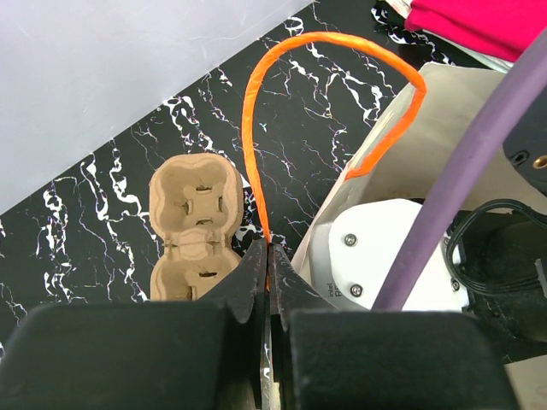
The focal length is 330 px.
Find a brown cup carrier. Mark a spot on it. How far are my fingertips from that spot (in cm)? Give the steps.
Where the fingertips would meet: pixel (270, 251), depth ≈ 14.9 cm
Brown cup carrier: pixel (197, 188), depth ≈ 43.1 cm
Forward = object depth - fingertip depth = 43.1 - 14.9 = 28.2 cm
Right of the fingertips ≈ -9.9 cm
Down from the fingertips ≈ -4.5 cm
Straight-line distance = √(forward² + right² + down²) = √(28.2² + (-9.9)² + (-4.5)²) = 30.2 cm
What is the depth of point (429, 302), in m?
0.141
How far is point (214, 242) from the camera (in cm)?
37.2
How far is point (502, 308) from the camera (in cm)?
15.1
